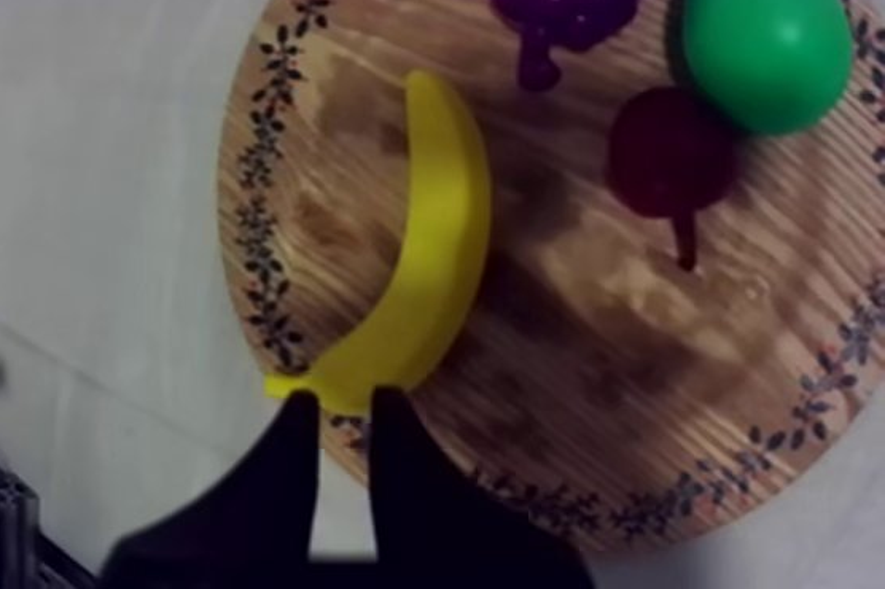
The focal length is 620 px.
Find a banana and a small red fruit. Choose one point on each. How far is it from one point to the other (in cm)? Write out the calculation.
Banana: pixel (436, 261), depth: about 21.9 cm
Small red fruit: pixel (675, 148), depth: about 17.7 cm
Difference across the image: about 8.2 cm
Depth difference = 21.9 - 17.7 = 4.2 cm
Distance = sqrt(difference across the image^2 + depth difference^2) = sqrt(8.2^2 + 4.2^2) = 9.2 cm
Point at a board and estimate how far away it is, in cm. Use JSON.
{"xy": [581, 373], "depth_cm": 23.5}
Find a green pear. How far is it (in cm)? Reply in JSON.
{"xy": [768, 48], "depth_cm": 15.1}
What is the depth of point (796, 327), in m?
0.196
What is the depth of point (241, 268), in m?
0.280
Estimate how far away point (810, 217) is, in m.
0.192
